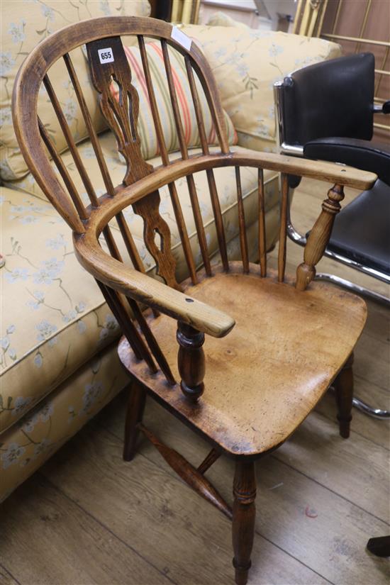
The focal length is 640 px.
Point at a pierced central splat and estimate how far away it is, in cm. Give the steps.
Pixel: (129, 143)
Edge pixels: (101, 39), (171, 286)
Apparent span = sqrt((171 - 101)^2 + (286 - 39)^2) = 257 px
True span ≈ 51.0 cm
Depth = focal length * true span / apparent span = 640 * 51.0 / 257 = 127.0 cm
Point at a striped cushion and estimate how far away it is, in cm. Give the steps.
Pixel: (166, 103)
Edge pixels: (136, 47), (196, 145)
Apparent span = sqrt((196 - 136)^2 + (145 - 47)^2) = 115 px
True span ≈ 32.3 cm
Depth = focal length * true span / apparent span = 640 * 32.3 / 115 = 179.8 cm
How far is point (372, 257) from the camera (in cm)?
144.6
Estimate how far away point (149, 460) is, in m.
1.593
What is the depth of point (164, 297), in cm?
101.7
